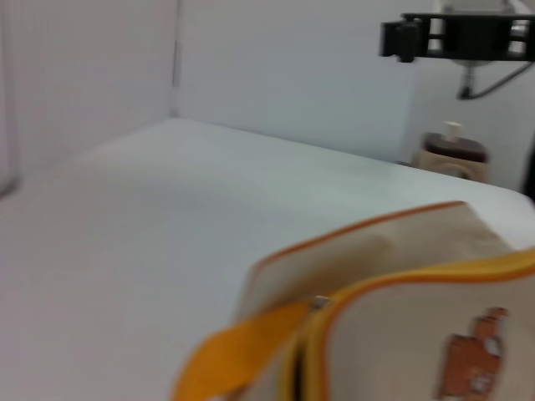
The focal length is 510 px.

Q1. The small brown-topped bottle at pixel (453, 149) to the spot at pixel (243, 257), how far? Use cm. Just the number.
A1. 218.7

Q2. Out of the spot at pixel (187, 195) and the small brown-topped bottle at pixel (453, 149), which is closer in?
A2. spot at pixel (187, 195)

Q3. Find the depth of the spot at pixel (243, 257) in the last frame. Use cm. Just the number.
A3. 47.1

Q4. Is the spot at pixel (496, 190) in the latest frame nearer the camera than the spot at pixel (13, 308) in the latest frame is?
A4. No

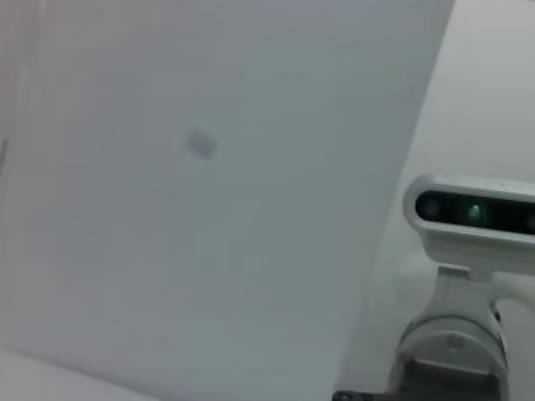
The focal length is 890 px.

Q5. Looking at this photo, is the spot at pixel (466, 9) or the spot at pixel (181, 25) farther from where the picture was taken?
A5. spot at pixel (466, 9)

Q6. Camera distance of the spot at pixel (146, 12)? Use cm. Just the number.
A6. 92.8

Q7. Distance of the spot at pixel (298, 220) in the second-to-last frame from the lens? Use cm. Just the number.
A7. 56.9

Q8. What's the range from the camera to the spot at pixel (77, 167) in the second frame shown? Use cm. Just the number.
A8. 93.4

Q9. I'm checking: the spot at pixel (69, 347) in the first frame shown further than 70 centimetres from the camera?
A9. No

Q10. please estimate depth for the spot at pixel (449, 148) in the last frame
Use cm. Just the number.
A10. 186.5

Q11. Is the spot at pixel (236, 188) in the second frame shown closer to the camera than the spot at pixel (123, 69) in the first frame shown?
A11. No

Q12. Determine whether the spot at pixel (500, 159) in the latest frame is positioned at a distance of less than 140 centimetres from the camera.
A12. No

